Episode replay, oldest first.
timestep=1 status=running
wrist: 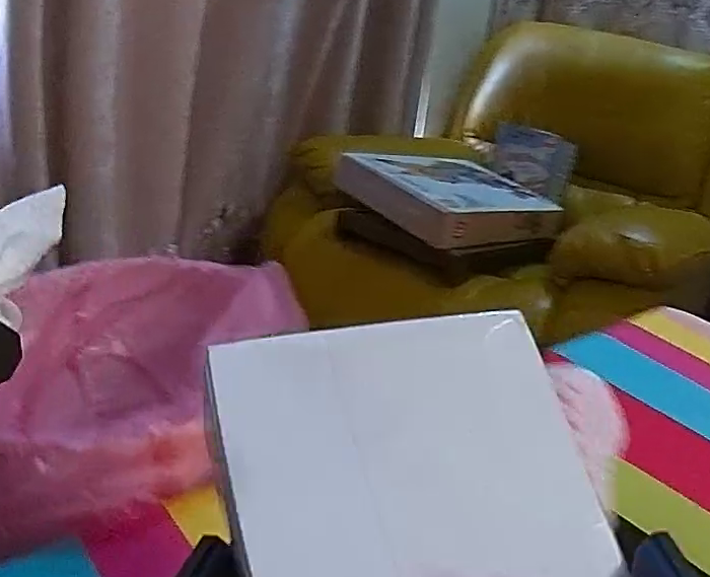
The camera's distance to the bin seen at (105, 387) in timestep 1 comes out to 18.4 in.
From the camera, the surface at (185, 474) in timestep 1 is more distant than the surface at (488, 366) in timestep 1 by 6.3 in.
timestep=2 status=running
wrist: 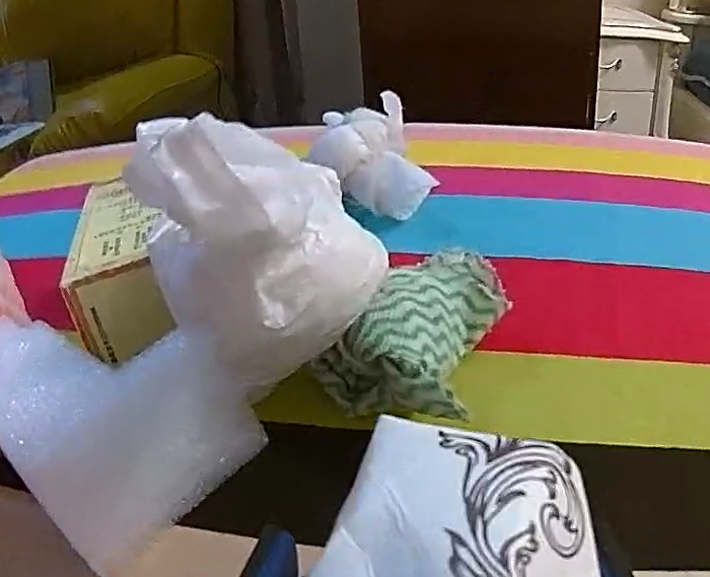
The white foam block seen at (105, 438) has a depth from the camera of 5.5 in.
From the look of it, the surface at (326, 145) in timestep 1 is 54.9 in from the camera.
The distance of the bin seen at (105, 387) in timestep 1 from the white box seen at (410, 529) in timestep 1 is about 16.8 in.
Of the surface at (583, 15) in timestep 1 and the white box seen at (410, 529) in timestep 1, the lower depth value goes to the white box seen at (410, 529) in timestep 1.
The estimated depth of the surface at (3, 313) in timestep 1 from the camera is 6.9 in.
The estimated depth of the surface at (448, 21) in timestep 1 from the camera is 66.5 in.
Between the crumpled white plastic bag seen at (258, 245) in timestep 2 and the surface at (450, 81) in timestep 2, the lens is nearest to the crumpled white plastic bag seen at (258, 245) in timestep 2.
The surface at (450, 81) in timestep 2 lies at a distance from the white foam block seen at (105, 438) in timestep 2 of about 24.5 in.
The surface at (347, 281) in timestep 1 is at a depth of 46.6 in.
